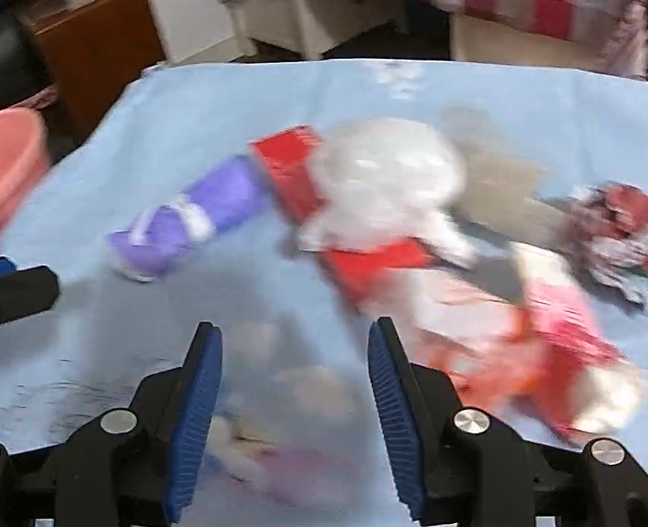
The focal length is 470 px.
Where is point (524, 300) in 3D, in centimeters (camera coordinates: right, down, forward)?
(8.3, 1.7, 18.2)

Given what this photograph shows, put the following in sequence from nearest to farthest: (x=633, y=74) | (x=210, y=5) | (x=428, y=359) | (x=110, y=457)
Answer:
(x=110, y=457) → (x=428, y=359) → (x=633, y=74) → (x=210, y=5)

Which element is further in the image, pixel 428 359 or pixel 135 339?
pixel 135 339

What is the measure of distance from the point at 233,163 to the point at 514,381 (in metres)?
0.202

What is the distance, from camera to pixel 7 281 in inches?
5.95

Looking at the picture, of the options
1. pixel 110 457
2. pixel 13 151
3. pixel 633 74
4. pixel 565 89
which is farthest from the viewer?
pixel 633 74

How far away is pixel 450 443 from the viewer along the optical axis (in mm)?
79

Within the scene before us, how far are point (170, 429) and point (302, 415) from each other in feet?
0.410

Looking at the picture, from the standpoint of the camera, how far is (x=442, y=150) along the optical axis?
0.648 ft

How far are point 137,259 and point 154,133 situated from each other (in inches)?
5.81

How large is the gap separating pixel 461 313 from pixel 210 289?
138 mm

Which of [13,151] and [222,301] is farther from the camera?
[13,151]

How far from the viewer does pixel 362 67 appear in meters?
0.364

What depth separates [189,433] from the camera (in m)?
0.085

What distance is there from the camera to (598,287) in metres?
0.216

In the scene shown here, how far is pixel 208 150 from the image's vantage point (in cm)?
33.7

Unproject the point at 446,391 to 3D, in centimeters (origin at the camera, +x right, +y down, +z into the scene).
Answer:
(2.6, 2.7, 9.5)

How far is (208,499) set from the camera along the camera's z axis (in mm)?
175

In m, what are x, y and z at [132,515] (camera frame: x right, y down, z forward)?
(-0.031, 0.043, 0.066)

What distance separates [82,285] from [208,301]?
8.8 cm

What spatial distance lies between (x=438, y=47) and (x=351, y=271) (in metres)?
1.440

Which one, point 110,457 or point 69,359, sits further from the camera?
point 69,359

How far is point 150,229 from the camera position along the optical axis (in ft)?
0.855
